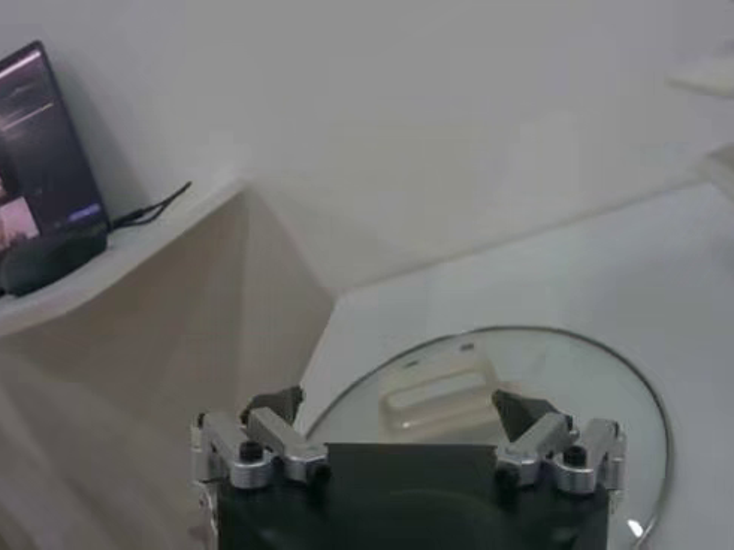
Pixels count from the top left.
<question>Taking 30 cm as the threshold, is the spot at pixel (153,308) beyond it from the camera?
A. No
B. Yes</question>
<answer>B</answer>
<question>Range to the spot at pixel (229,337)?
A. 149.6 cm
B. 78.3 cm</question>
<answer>B</answer>
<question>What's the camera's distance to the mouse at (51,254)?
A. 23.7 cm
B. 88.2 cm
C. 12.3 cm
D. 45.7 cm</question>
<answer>D</answer>
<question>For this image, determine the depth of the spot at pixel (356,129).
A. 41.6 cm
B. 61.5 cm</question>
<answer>B</answer>
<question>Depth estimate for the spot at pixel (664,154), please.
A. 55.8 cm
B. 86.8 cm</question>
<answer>A</answer>
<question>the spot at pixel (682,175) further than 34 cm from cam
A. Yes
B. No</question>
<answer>A</answer>
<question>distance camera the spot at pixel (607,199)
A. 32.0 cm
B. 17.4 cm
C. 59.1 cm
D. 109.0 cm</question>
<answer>C</answer>
